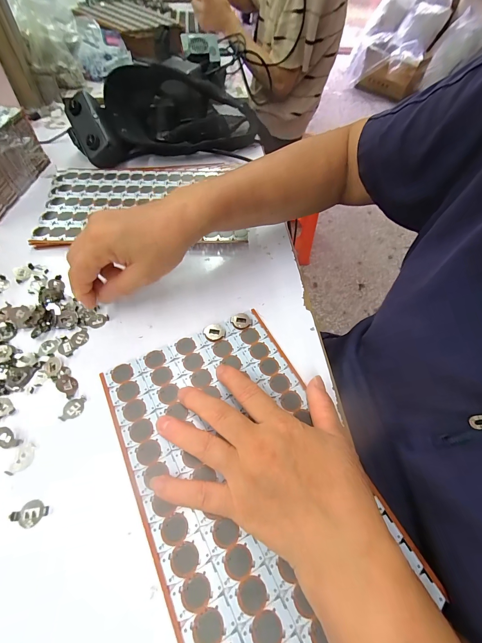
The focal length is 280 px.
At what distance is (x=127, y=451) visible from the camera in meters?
0.221

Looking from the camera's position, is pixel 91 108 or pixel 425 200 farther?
pixel 91 108

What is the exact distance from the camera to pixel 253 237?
363 mm

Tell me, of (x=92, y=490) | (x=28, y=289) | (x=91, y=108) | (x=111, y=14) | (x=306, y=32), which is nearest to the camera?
(x=92, y=490)

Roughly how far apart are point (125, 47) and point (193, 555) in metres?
0.901

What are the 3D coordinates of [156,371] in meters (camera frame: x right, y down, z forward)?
(-0.077, 0.045, 0.257)

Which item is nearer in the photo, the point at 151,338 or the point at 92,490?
the point at 92,490

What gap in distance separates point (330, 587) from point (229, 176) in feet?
1.029

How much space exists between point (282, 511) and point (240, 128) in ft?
1.925

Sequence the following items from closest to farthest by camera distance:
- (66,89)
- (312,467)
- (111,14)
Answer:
(312,467) → (66,89) → (111,14)

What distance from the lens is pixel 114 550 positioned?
19.1cm

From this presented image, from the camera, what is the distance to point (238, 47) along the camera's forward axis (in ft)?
2.125

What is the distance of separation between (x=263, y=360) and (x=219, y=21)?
1007 millimetres

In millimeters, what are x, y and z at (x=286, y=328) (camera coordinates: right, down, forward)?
(47, 7, 289)

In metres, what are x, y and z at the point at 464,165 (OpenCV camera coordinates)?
(0.164, -0.115, 0.209)

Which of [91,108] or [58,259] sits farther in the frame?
[91,108]

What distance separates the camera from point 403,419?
21.4 centimetres

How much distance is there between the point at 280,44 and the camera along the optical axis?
0.747 metres

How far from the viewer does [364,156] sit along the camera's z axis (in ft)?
0.896

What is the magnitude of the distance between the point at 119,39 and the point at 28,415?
0.780 meters

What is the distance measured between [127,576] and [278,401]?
15.7 centimetres

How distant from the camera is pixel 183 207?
0.247m

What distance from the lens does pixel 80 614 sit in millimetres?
176
